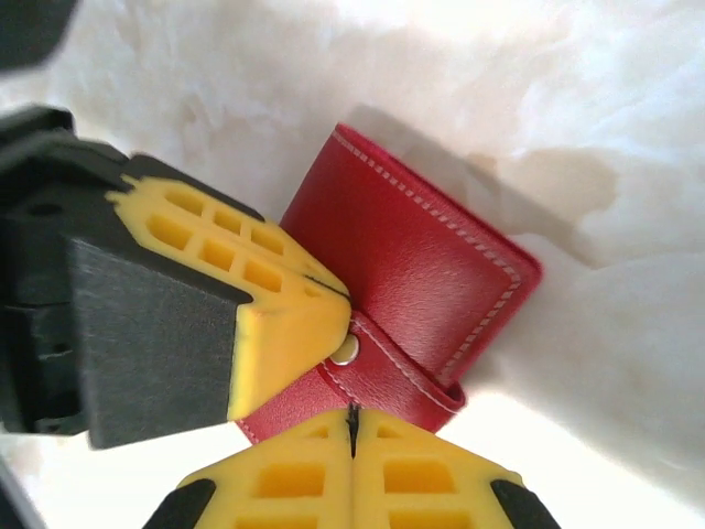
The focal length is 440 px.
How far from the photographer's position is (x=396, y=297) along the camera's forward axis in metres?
0.120

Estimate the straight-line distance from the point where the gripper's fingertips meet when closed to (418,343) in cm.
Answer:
3.3

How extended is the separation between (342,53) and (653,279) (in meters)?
0.117

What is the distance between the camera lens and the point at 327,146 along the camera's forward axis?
0.136 m

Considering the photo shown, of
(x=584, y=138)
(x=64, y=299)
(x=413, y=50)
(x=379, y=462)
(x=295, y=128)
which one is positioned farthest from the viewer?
(x=295, y=128)

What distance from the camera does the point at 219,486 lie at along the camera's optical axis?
0.061m

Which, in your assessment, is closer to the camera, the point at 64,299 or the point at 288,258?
the point at 64,299

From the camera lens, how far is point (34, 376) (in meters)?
0.101

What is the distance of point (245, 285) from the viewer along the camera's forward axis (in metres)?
0.096

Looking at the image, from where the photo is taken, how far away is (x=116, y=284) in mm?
83

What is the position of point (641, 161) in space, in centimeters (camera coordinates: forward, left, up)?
(10.4, -7.0, 2.6)

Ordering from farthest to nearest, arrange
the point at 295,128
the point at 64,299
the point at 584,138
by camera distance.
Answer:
the point at 295,128 → the point at 584,138 → the point at 64,299

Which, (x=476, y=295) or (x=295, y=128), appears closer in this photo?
(x=476, y=295)

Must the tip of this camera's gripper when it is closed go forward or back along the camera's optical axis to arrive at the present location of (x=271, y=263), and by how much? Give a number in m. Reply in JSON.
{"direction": "forward", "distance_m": 0.018}

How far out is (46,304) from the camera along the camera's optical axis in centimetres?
8.9

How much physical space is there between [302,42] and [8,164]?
0.105 metres

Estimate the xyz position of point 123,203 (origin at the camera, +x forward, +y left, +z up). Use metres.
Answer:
(0.095, 0.051, 0.015)

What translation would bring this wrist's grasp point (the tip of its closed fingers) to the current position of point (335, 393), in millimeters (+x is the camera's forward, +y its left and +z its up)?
(36, 6, -2)

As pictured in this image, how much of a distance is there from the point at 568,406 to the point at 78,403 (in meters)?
0.126

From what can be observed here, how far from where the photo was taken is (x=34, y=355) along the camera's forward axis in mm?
96

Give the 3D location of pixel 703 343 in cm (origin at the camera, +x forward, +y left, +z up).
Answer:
(9.9, -8.1, -1.7)

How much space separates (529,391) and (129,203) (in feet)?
0.367

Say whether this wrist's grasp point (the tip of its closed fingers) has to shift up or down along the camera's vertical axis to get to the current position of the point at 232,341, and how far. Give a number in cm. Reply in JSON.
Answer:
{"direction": "up", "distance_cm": 2.0}

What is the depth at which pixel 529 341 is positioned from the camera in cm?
11.8

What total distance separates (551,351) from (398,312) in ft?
0.138
